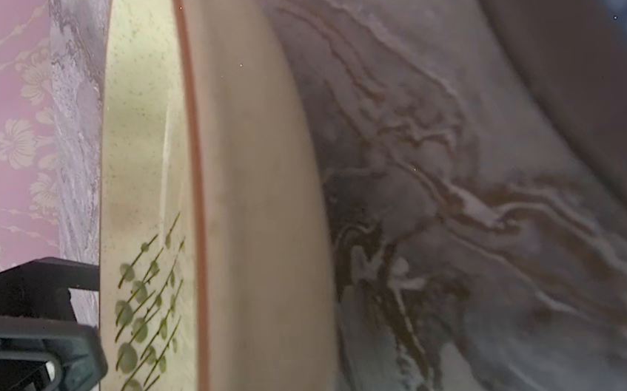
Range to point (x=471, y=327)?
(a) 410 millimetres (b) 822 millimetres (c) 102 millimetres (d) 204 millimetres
c
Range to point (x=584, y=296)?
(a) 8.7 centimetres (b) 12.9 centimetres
a
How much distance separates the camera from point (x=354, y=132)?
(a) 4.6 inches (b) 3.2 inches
a
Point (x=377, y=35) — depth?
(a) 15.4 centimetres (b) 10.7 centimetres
b
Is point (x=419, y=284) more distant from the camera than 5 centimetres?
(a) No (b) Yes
b
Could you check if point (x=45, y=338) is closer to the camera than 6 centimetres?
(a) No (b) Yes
a
